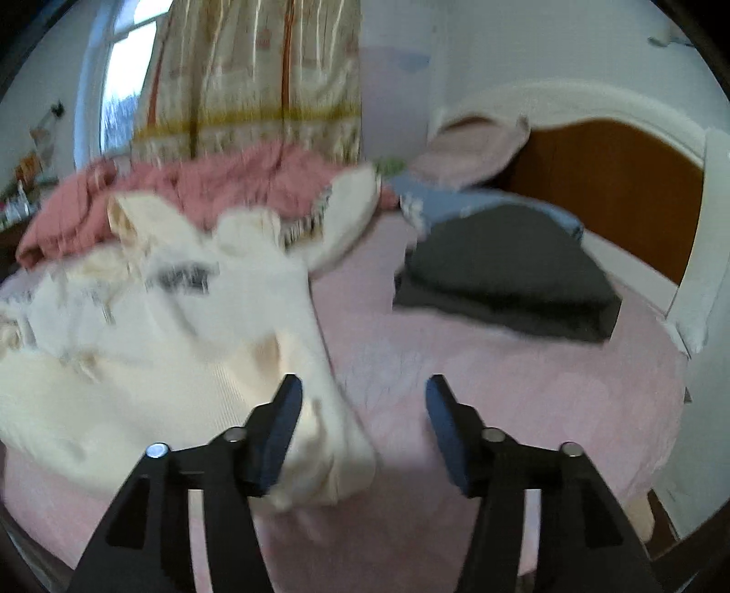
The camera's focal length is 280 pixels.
Distance between the blue cloth at column 456, row 200 and the point at column 507, row 269 please
Answer in cm. Answer in JSON. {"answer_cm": 40}
Estimate how far from the lens the point at column 507, row 269 is. Answer in cm. Answer in JSON. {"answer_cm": 28}
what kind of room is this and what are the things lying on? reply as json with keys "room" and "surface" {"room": "bedroom", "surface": "bed with a pink sheet"}
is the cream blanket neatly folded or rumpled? rumpled and spread out
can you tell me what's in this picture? a gripper's two black fingers reach toward a bed with a rumpled cream blanket, pink bedding, a dark grey pillow-like item and a white and brown headboard, with a curtained window behind.
